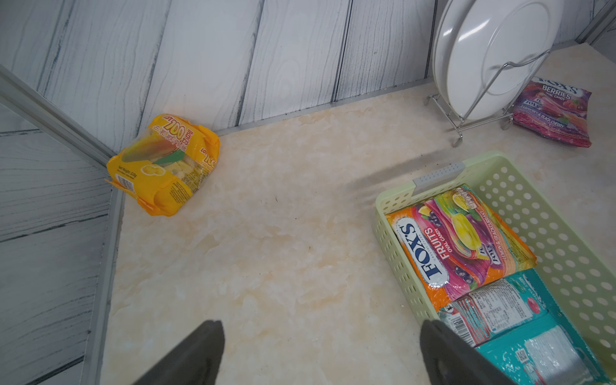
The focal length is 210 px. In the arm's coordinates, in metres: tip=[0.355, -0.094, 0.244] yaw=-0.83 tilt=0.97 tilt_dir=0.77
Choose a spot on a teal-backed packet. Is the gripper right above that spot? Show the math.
Teal-backed packet: at (533, 339)
Spot straight below the gripper: (322, 328)
Error right in the image: about 0.253 m
Error up in the image: about -0.013 m
Image right, in the arm's axes = (cos(yaw), sin(yaw)) = (cos(-0.83), sin(-0.83)) = (0.675, -0.738)
Image up, in the arm's axes = (-sin(yaw), cos(yaw)) = (0.738, 0.675)
Move = error right * image right + error up * image up = 0.253 * (0.675, -0.738) + (-0.013) * (0.738, 0.675) = (0.161, -0.195) m
New position = tip + move = (0.355, -0.094) + (0.161, -0.195) = (0.516, -0.289) m
Length of the move = sqrt(0.161^2 + (-0.195)^2) = 0.253 m
Lined up (within 0.02 m)? 0.253 >= 0.02, so no
